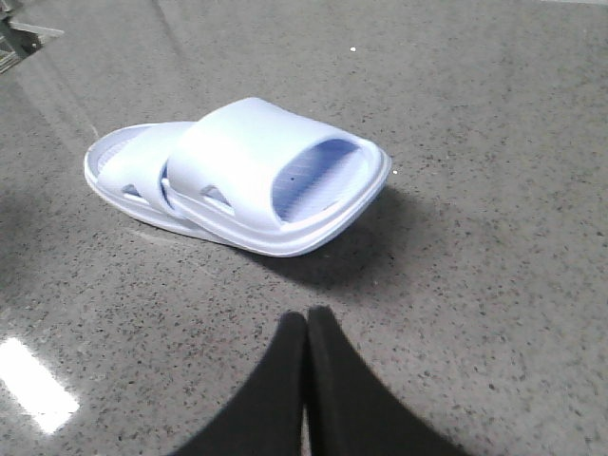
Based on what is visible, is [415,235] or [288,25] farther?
[288,25]

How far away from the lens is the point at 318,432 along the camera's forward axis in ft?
0.28

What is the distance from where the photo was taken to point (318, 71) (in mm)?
483

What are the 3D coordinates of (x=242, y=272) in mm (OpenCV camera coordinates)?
(-46, 38, 327)

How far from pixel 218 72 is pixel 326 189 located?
0.34 meters

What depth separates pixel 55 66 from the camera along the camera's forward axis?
677 mm

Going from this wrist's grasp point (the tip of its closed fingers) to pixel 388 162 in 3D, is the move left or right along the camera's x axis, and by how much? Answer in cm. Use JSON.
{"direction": "right", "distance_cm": 4.4}

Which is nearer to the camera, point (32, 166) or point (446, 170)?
point (446, 170)

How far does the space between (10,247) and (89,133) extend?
0.522 ft

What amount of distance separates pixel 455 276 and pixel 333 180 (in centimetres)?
9.5

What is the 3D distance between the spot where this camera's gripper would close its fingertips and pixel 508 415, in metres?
0.16

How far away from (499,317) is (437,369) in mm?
46

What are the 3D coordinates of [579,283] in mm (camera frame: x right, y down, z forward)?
(151, 36, 260)

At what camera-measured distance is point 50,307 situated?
1.153 ft

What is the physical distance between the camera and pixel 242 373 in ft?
0.90

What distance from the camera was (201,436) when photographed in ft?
0.22

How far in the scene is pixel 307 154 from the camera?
287mm

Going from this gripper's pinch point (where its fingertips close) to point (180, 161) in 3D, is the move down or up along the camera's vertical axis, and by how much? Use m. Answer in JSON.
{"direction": "up", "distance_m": 0.066}

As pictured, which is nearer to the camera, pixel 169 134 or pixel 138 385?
pixel 138 385

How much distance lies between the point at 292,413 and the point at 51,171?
0.49 metres

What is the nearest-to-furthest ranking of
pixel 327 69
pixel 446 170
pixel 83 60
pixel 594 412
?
pixel 594 412 < pixel 446 170 < pixel 327 69 < pixel 83 60

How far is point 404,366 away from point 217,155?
0.514 feet

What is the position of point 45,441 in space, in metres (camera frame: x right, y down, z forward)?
(-0.156, 0.132, 0.278)

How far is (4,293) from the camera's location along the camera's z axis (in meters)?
0.38

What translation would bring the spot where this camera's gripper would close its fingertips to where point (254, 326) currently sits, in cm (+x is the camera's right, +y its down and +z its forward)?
(-3.5, 3.6, 17.7)

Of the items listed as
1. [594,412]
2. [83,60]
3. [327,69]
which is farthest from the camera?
[83,60]

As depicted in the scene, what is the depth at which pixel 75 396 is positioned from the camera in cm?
29.4
